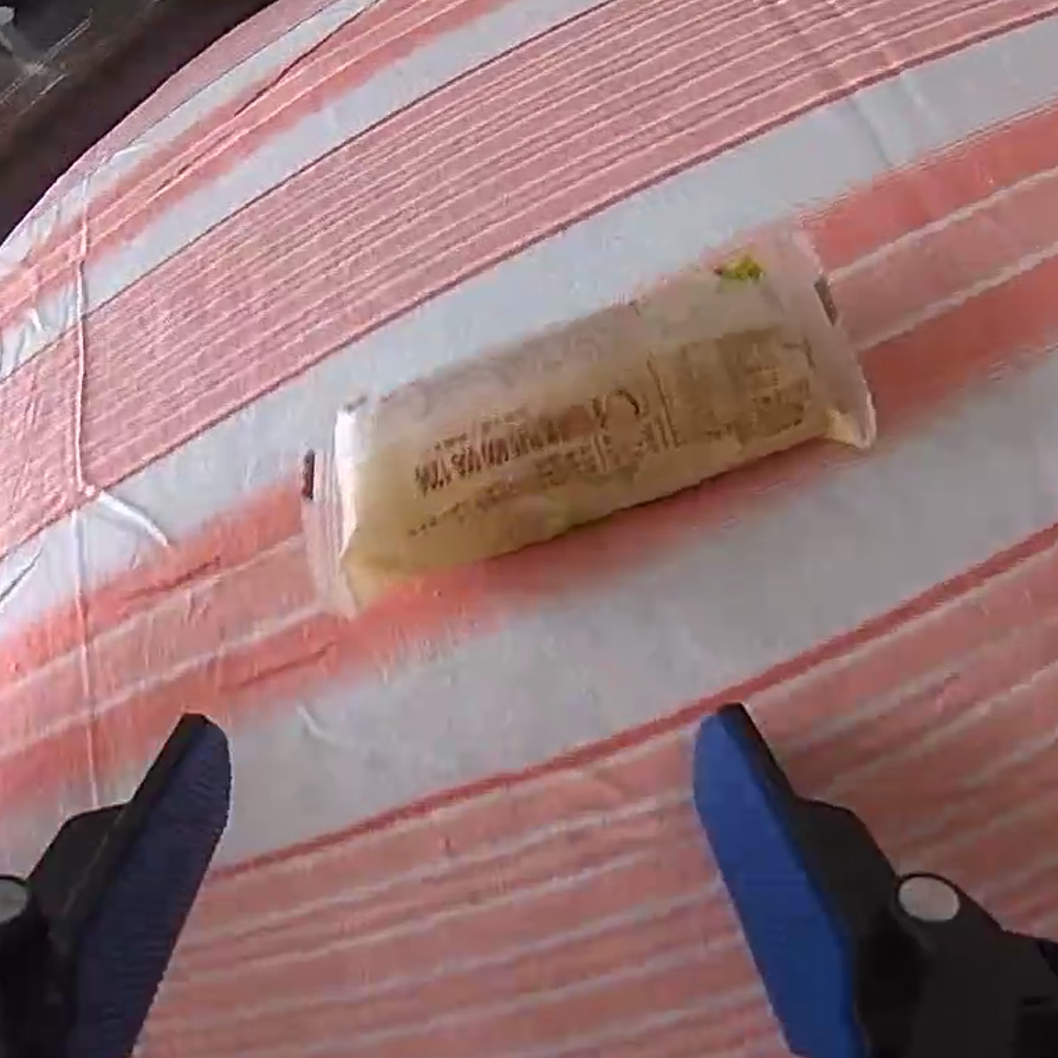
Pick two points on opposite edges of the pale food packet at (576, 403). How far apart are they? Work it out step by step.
Real size: about 3.3 cm
Edges: (553, 328), (611, 516)
Size in pixels = sqrt((611 - 553)^2 + (516 - 328)^2) = 197 px
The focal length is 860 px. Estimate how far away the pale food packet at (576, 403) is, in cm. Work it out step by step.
Distance = focal length * real size / size in pixels = 860 * 3.3 / 197 = 14.4 cm
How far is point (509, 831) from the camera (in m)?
0.132
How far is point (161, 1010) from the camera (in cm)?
14.4
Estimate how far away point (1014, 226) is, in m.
0.133
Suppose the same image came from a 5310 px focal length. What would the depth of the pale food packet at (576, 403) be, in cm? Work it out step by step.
Distance = focal length * real size / size in pixels = 5310 * 3.3 / 197 = 88.9 cm
